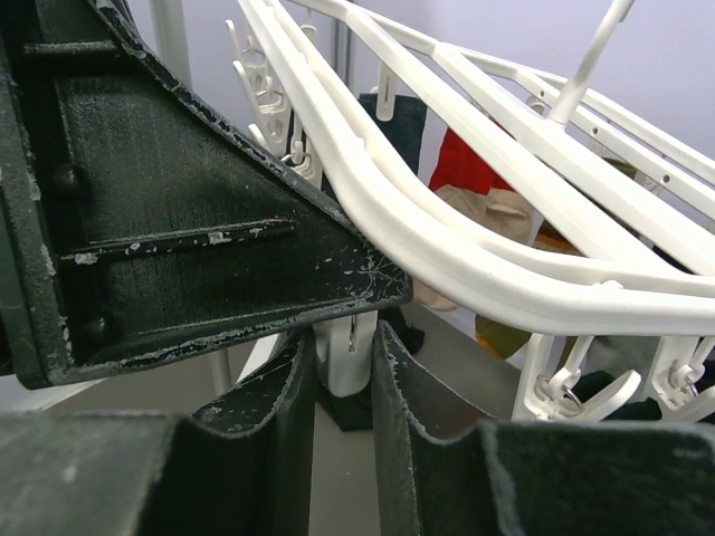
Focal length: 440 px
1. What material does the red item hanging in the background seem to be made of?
Fabric
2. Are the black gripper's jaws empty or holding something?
Holding a white clip
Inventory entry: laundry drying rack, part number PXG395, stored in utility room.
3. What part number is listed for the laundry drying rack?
The listed part number is PXG395.
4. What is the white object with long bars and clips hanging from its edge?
It is a hanging drying rack for laundry.
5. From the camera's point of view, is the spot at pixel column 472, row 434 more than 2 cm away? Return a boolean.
True
